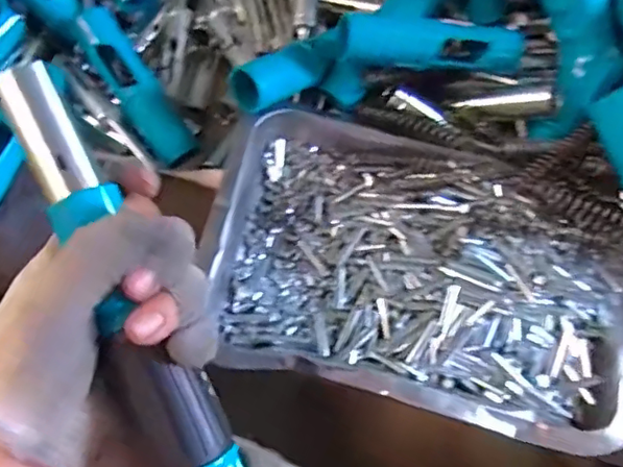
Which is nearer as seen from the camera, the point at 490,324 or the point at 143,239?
the point at 143,239

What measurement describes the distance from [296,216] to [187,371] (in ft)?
0.557

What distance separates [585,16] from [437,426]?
62.2 centimetres

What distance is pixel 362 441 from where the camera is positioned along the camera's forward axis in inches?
34.16

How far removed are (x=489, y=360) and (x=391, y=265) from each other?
0.252 ft

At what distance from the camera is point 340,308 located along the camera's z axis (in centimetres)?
35.8

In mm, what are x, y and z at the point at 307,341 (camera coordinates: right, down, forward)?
(-3, 63, 351)

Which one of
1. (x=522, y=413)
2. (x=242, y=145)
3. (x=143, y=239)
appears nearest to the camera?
(x=143, y=239)

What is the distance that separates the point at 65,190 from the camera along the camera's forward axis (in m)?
0.236

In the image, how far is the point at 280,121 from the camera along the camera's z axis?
400 mm

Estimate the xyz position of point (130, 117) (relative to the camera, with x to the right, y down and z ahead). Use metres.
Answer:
(-0.123, -0.079, 0.402)

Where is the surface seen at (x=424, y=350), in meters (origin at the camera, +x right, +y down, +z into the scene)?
(0.063, 0.066, 0.343)

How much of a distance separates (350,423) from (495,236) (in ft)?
1.905

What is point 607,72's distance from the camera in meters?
0.411

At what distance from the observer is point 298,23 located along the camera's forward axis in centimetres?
42.6

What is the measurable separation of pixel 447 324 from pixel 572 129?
16.0cm

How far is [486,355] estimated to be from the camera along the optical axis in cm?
34.3

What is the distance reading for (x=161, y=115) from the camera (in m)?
0.409

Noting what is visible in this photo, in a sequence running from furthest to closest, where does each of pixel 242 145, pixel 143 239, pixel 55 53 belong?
pixel 55 53
pixel 242 145
pixel 143 239

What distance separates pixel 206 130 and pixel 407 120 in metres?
0.149

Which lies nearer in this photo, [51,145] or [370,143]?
[51,145]

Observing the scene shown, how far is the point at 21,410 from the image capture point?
0.701ft
